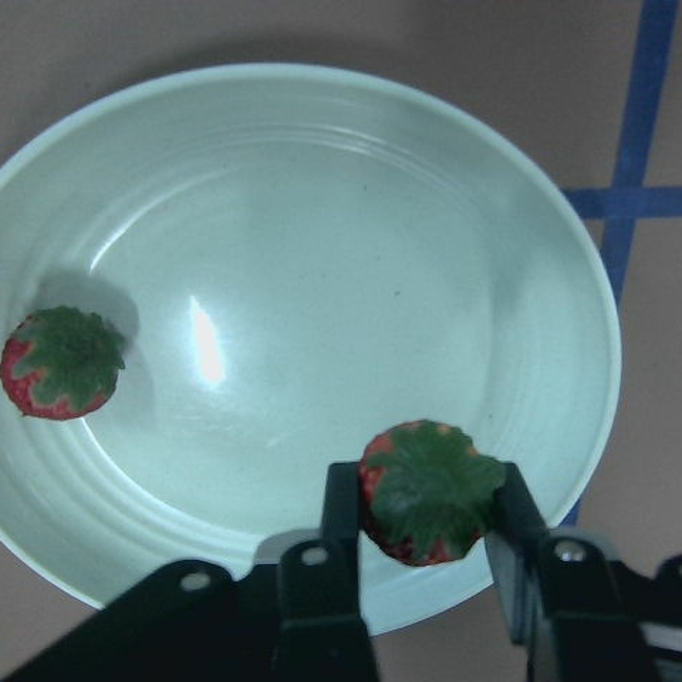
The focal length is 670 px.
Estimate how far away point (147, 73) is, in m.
0.168
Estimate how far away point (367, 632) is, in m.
0.084
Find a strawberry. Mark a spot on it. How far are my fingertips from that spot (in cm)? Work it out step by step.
Where the fingertips would meet: pixel (425, 500), depth ≈ 15.9 cm
Strawberry: pixel (61, 361), depth ≈ 17.3 cm
Ahead = object depth - fingertip depth = 17.3 - 15.9 = 1.4 cm
Right of the fingertips ≈ -9.4 cm
Down from the fingertips ≈ -3.3 cm
Distance = √(ahead² + right² + down²) = √(1.4² + (-9.4)² + (-3.3)²) = 10.1 cm
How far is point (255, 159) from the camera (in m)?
0.170
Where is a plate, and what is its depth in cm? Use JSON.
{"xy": [327, 262], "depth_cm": 19.1}
